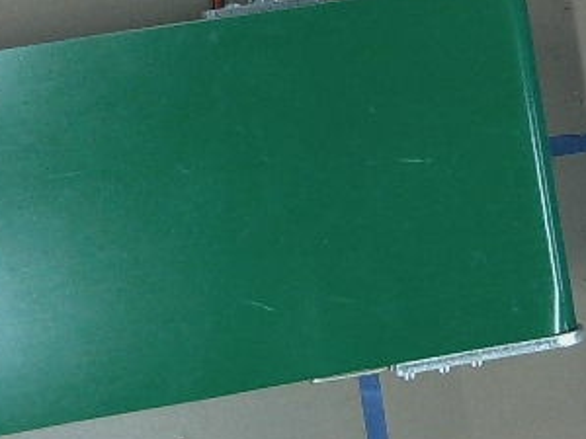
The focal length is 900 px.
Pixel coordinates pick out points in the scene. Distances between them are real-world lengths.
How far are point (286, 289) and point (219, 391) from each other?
0.05 meters

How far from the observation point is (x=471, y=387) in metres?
0.44

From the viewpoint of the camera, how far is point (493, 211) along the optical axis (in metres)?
0.36

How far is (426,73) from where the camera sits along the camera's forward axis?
0.36 metres

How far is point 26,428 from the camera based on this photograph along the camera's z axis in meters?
0.38

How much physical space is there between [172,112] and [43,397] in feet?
0.41

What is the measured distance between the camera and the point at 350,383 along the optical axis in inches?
17.42

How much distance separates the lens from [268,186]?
36.9cm

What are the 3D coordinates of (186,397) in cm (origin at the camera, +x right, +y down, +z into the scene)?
(-4.2, 7.1, 37.5)

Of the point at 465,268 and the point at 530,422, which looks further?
the point at 530,422

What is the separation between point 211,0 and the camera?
0.43m

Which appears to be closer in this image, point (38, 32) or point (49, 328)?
point (49, 328)

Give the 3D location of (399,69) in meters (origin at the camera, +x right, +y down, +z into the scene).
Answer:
(0.043, -0.061, 0.362)

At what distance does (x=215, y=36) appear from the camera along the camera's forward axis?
0.36 metres

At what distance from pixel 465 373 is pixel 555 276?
3.68 inches

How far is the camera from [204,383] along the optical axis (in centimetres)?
37.5

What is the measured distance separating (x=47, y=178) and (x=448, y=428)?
0.22 m

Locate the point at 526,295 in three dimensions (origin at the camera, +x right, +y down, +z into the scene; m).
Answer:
(0.096, 0.032, 0.365)

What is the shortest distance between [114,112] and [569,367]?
24.6 centimetres

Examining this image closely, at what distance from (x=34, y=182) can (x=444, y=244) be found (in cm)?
16.5

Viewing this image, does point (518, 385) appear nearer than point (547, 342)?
No
